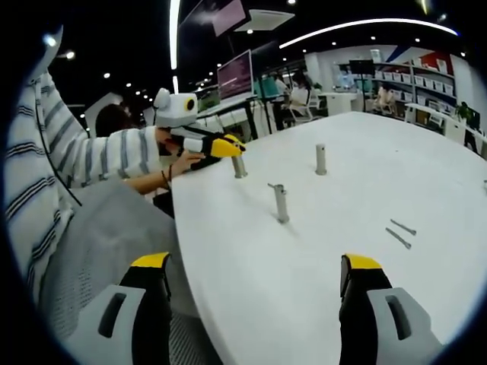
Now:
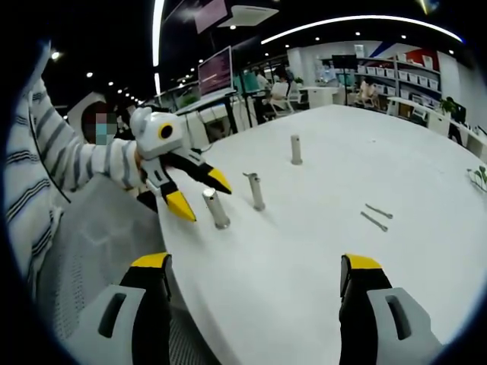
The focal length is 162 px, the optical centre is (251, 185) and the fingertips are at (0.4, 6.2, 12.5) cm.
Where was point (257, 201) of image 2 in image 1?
[281, 213]
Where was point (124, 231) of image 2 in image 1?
[137, 236]
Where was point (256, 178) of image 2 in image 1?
[283, 190]
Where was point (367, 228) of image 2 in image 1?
[391, 244]
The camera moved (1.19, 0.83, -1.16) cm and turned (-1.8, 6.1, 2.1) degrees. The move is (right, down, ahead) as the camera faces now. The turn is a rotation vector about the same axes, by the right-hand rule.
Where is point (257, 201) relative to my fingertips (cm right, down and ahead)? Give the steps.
Match in image 1: (281, 213)
Lens distortion: small
With the camera's turn undone = (281, 213) rotated by (1.8, -6.1, -2.1) degrees = (264, 207)
Parallax in x = 264 - 257 = 7 px, too small to triangulate
Estimated depth: about 24.7 cm
Right of the camera: about 1.0 cm
Down from the camera: about 2.3 cm
From the fingertips = (right, down, depth) - fingertips = (1.0, 2.3, 24.7) - (0.4, 6.2, 12.5) = (0.6, -3.9, 12.2) cm
Would closing now pinch that exact spot? no
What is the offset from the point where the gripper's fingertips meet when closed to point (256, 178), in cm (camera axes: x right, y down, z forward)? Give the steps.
Match in image 1: (283, 190)
Lens distortion: small
With the camera's turn undone = (283, 190) rotated by (1.8, -6.1, -2.1) degrees = (265, 184)
Parallax in x = 265 - 256 = 9 px, too small to triangulate
Estimated depth: about 22.5 cm
Right of the camera: about 0.8 cm
Down from the camera: about -1.1 cm
From the fingertips = (right, down, depth) - fingertips = (0.8, -1.1, 22.5) - (0.4, 6.2, 12.5) = (0.4, -7.3, 10.0) cm
Would closing now pinch that exact spot? no
